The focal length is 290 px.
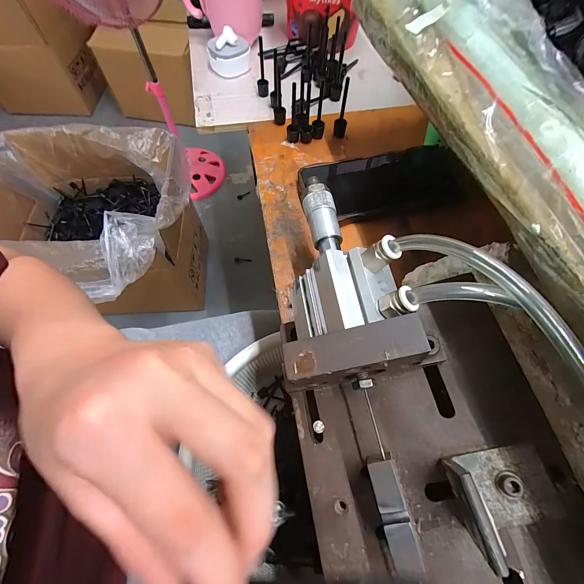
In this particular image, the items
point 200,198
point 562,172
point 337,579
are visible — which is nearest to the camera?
point 562,172

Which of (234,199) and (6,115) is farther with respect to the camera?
(6,115)

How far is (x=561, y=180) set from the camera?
130mm

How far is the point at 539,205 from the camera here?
0.440 feet

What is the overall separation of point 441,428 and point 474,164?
15.6 centimetres

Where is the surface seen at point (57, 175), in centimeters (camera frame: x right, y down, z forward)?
(-67.7, -33.8, 83.4)

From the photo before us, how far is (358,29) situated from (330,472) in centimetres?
55.7

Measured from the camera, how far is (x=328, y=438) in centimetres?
19.4

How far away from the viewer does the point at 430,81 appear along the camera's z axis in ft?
0.596

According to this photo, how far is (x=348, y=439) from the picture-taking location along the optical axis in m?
0.190

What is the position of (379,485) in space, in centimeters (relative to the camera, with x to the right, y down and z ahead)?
(4.6, 10.1, 15.1)

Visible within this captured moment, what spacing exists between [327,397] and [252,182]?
1.187 meters

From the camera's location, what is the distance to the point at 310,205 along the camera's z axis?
0.219 metres

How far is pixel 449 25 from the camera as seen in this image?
0.192 metres

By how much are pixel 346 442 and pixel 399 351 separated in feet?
0.297

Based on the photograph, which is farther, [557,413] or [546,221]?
[557,413]

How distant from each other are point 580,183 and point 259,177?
0.269 meters

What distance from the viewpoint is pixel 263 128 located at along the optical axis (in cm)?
35.5

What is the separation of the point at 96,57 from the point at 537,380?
1.715m

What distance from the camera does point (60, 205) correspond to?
0.876 m

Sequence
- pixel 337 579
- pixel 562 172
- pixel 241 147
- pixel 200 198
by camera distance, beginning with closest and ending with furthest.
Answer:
pixel 562 172
pixel 337 579
pixel 200 198
pixel 241 147

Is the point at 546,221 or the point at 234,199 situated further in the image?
the point at 234,199

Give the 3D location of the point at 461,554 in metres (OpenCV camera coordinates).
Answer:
(0.091, 0.141, 0.155)
